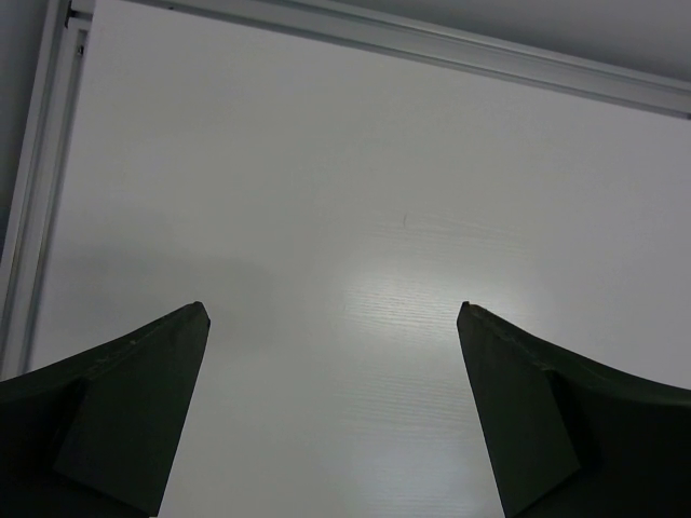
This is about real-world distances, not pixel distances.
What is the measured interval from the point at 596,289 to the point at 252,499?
434mm

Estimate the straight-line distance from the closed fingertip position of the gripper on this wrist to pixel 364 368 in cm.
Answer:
30.3

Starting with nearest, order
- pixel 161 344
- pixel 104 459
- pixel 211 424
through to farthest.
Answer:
pixel 104 459
pixel 161 344
pixel 211 424

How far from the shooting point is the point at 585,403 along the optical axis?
69 millimetres

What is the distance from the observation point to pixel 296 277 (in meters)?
0.431

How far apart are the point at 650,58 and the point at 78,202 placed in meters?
0.650

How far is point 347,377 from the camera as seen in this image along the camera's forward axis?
1.422 feet

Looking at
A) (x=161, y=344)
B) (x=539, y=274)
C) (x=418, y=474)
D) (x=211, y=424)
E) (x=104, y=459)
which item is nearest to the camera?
(x=104, y=459)

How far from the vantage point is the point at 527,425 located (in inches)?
3.59

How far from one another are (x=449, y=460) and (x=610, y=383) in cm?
42.0

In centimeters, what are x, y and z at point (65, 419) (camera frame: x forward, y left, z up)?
(7.5, 5.1, -2.9)

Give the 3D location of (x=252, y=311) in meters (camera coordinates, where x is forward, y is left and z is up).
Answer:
(0.423, 0.097, -0.052)

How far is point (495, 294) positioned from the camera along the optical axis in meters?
0.462

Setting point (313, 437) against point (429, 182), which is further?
point (429, 182)

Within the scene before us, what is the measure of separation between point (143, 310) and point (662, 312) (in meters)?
0.574

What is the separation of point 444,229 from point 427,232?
0.020m

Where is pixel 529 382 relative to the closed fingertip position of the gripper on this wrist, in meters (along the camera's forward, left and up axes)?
(-0.059, -0.045, -0.008)

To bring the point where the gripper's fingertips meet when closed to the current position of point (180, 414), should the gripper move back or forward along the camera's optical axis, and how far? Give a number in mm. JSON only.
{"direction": "back", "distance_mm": 23}

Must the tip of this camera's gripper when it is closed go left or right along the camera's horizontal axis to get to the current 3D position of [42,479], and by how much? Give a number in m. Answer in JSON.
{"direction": "left", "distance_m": 0.045}

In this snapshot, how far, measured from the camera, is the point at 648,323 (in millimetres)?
489

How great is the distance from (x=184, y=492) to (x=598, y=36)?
25.55 inches

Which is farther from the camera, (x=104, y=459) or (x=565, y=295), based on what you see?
(x=565, y=295)

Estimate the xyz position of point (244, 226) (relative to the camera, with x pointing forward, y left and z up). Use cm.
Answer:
(42.6, 10.6, 3.4)

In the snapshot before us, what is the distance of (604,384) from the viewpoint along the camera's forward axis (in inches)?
2.91

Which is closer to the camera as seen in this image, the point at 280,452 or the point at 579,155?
the point at 280,452

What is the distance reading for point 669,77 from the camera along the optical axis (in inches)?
20.49

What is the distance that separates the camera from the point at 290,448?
421mm
